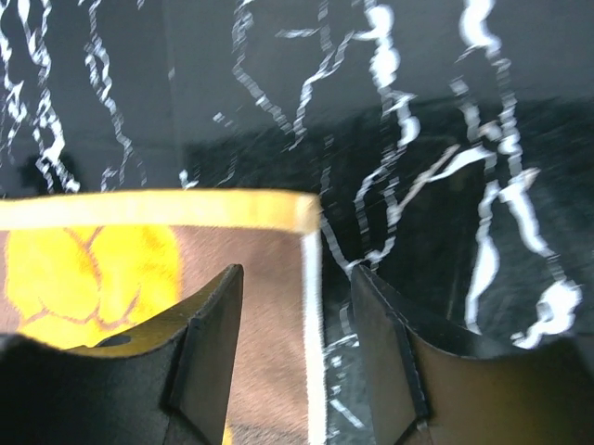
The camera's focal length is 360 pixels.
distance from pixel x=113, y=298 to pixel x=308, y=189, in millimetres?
122 millimetres
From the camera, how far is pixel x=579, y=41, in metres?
0.119 metres
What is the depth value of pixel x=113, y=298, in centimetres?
19.2 centimetres
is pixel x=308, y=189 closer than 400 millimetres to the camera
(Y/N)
Y
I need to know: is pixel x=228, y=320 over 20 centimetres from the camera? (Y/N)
N
